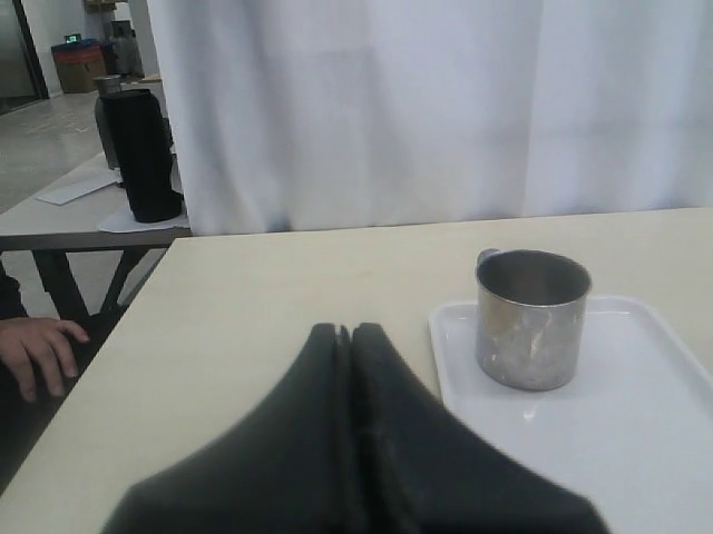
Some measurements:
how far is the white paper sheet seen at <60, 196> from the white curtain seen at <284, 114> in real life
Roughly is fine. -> 57 cm
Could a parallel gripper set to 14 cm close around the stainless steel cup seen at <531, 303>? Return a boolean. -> true
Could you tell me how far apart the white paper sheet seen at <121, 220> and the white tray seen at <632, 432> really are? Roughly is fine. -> 75 cm
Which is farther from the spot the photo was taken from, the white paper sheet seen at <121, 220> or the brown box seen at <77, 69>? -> the brown box
